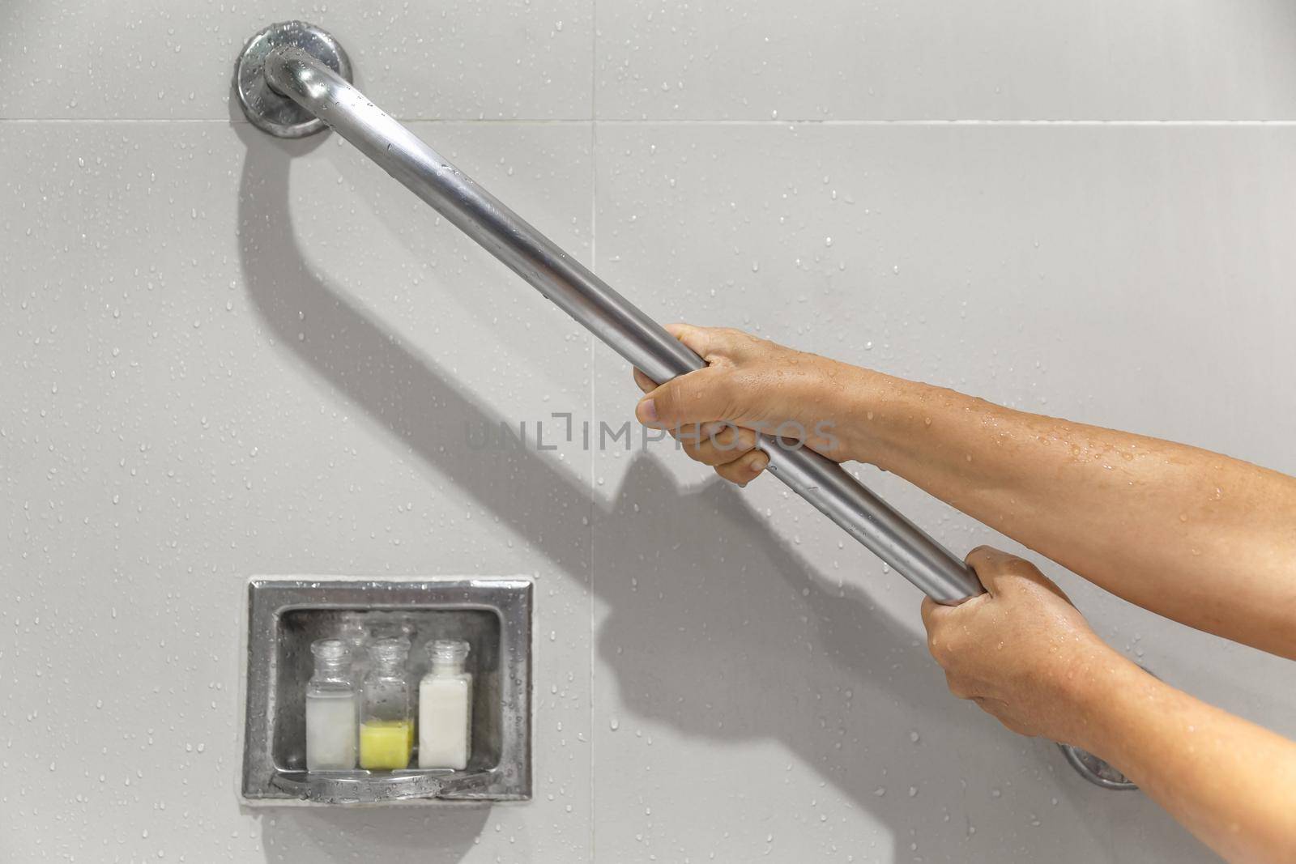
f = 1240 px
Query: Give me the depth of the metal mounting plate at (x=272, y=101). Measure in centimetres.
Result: approximately 86.4 centimetres
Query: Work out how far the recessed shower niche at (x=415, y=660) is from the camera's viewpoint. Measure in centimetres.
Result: approximately 85.7 centimetres
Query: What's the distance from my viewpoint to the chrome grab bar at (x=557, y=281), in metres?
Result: approximately 0.769 metres
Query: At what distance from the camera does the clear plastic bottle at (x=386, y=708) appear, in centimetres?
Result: approximately 81.9 centimetres
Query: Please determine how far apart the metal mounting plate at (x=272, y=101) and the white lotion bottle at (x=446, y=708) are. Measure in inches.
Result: approximately 17.2 inches
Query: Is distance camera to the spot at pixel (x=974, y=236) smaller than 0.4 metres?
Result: nope
